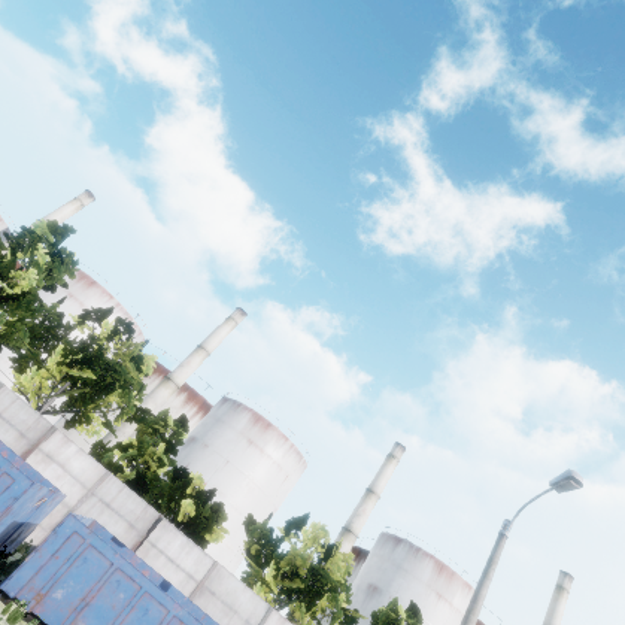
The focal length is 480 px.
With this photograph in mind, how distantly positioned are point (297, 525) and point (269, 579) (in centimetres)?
392

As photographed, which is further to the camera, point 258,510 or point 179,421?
point 258,510

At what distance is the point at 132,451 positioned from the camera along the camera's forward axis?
2823cm

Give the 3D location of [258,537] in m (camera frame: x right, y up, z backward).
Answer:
(-2.61, -11.45, -25.29)

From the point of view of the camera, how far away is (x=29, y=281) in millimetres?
25586

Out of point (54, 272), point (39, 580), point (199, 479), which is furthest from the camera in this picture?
point (54, 272)

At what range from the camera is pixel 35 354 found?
80.9 feet

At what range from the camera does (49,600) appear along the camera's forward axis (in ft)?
43.3

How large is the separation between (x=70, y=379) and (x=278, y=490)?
34417mm

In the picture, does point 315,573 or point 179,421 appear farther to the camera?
point 179,421

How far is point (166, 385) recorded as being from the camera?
170 ft

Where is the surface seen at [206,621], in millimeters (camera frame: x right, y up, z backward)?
(-3549, -10590, -17344)

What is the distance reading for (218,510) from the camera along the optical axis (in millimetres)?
25636

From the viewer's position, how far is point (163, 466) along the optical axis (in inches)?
1113

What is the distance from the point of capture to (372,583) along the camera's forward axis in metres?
52.4

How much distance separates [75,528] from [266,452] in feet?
128

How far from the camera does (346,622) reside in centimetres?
2233

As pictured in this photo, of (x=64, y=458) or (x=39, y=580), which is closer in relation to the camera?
(x=39, y=580)

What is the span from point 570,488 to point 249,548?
1894cm

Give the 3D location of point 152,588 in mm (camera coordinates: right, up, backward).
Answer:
(-4249, -7449, -13725)

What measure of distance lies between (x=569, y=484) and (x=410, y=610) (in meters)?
17.9

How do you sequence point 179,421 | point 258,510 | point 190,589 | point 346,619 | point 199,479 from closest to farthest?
point 190,589, point 346,619, point 199,479, point 179,421, point 258,510

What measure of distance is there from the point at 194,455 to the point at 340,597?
3110 centimetres
